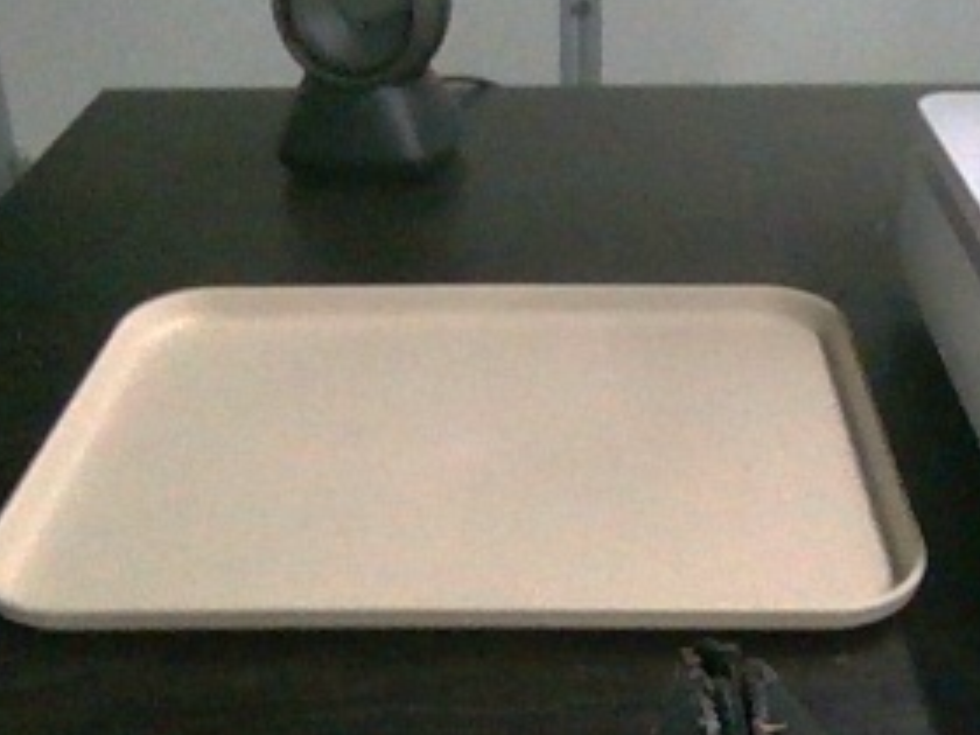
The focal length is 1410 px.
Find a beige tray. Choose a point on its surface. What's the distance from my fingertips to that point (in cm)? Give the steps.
Where the fingertips would meet: pixel (718, 733), depth ≈ 10.0 cm
Beige tray: pixel (306, 456), depth ≈ 51.2 cm
Ahead = object depth − fingertip depth = 51.2 − 10.0 = 41.2 cm
Right of the fingertips ≈ -11.5 cm
Down from the fingertips ≈ -0.8 cm
Total distance = √(ahead² + right² + down²) = √(41.2² + (-11.5)² + (-0.8)²) = 42.8 cm
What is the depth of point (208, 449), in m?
0.516
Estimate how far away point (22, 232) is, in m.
0.688
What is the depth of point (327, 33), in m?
0.725
